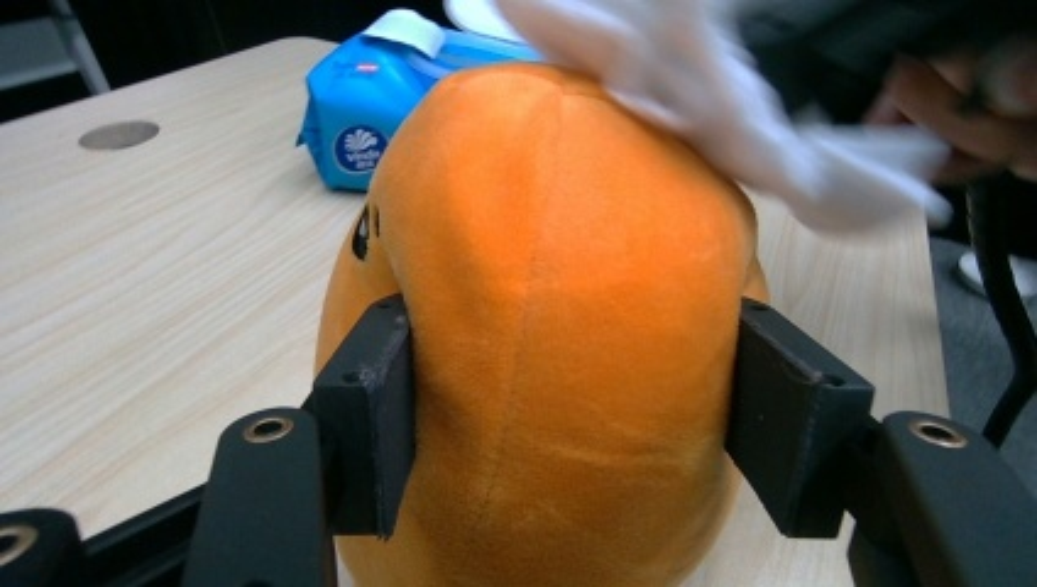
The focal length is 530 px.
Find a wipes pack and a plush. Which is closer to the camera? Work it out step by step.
Wipes pack: at (368, 81), depth ≈ 29.1 cm
Plush: at (556, 228), depth ≈ 7.6 cm
Comparison: 7.6 < 29.1
Closer to the camera: plush
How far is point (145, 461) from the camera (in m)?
0.186
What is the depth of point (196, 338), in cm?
23.1
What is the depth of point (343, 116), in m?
0.291
